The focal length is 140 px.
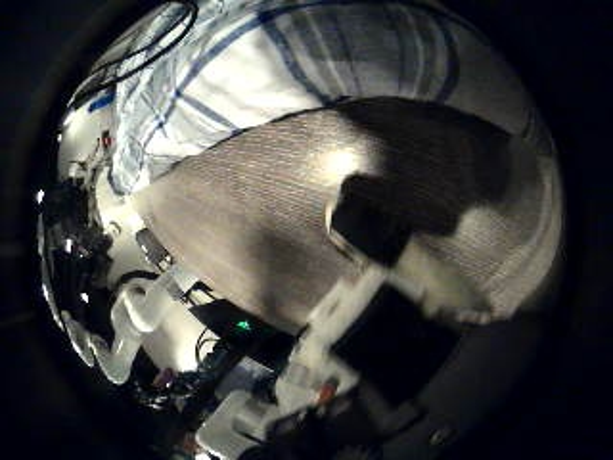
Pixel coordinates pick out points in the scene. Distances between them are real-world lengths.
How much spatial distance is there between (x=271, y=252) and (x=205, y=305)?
0.59 m

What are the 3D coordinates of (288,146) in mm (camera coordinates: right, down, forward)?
(-6, -37, 61)

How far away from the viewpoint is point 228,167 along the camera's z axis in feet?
0.26

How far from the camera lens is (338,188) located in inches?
2.47

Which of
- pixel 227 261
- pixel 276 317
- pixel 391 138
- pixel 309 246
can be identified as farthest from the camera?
pixel 276 317

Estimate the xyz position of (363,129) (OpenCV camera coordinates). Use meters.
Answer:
(0.023, -0.037, 0.046)

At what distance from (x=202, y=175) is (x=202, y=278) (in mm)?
254

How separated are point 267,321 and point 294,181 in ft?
0.79

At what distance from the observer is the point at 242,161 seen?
0.244 ft

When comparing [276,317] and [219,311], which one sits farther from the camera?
[219,311]

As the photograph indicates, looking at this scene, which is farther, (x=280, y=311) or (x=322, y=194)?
(x=280, y=311)

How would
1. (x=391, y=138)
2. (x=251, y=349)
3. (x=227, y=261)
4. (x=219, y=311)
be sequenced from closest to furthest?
(x=391, y=138) < (x=227, y=261) < (x=251, y=349) < (x=219, y=311)

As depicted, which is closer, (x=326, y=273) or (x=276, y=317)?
(x=326, y=273)

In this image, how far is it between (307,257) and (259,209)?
44mm

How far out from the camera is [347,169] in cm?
5.7

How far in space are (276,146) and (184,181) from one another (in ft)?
0.35

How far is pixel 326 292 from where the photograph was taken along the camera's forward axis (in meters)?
0.11

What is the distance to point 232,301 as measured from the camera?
238 millimetres

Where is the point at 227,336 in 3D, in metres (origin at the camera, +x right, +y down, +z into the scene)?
(-0.235, 0.347, 0.352)

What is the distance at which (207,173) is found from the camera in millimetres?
90

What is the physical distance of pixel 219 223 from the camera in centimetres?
11.5

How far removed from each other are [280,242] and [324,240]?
0.03 metres

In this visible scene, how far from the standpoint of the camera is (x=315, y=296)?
4.54 inches
